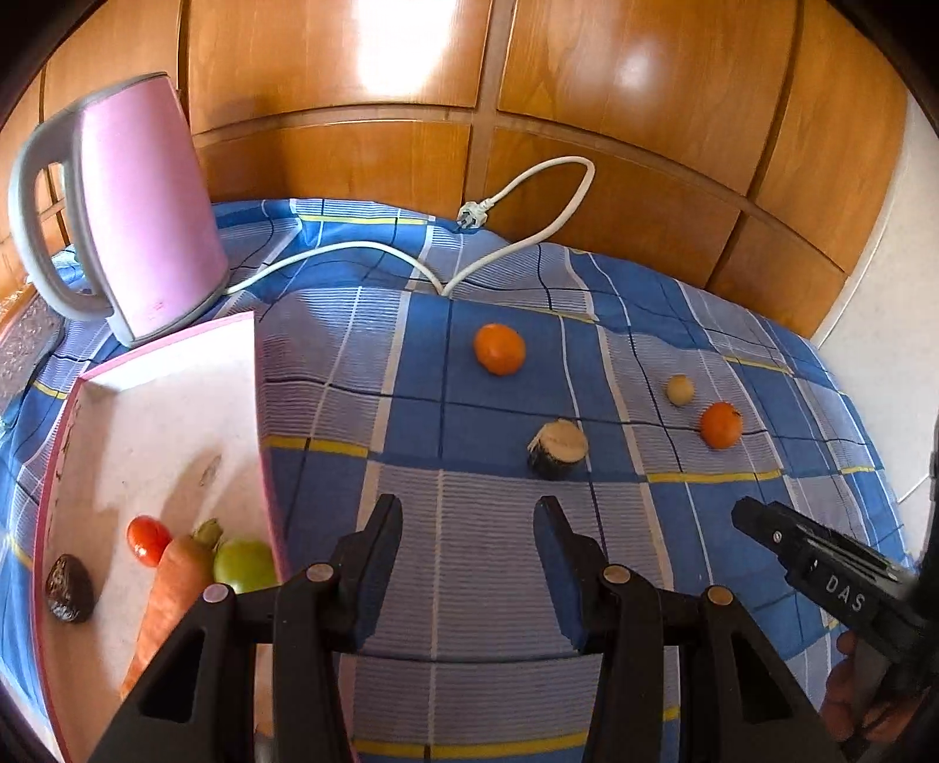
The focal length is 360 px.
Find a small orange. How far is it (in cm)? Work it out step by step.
Position in the image: (497, 345)
Edge pixels: (473, 349), (525, 349)
Span in pixels = 525 - 473 = 52 px
True span ≈ 3.7 cm
Distance = focal length · true span / span in pixels = 360 · 3.7 / 52 = 25.6 cm
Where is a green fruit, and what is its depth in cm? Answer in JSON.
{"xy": [242, 563], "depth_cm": 12.0}
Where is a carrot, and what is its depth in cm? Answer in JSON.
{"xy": [183, 570], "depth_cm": 11.2}
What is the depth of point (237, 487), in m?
0.170
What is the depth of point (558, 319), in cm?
30.3
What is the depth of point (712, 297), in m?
0.418
